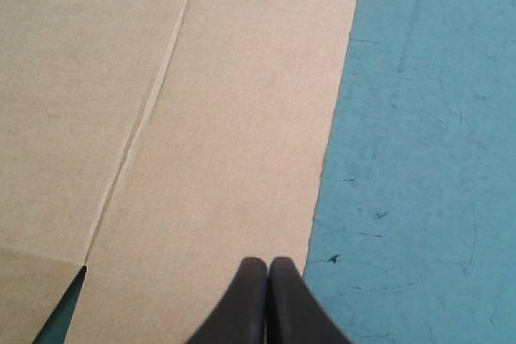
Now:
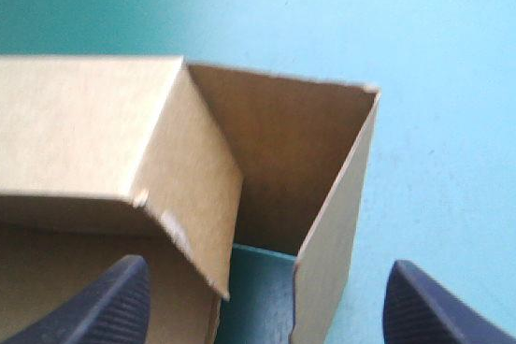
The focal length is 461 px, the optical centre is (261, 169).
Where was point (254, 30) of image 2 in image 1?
out of view
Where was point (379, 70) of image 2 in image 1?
out of view
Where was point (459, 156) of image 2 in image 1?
out of view
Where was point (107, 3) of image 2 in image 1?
out of view
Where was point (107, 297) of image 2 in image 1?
on the gripper
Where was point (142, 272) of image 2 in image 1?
on the gripper
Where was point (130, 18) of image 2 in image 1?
out of view
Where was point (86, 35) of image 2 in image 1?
out of view
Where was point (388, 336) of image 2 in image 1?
on the gripper
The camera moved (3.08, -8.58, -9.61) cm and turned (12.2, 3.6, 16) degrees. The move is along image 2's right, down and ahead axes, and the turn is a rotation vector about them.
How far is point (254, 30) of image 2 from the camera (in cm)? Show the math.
Same point in image 1: out of view, so can't triangulate
Depth by eye ≈ 50.2 cm
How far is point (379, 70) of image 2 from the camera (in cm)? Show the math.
Same point in image 1: out of view, so can't triangulate
Depth by eye ≈ 46.1 cm
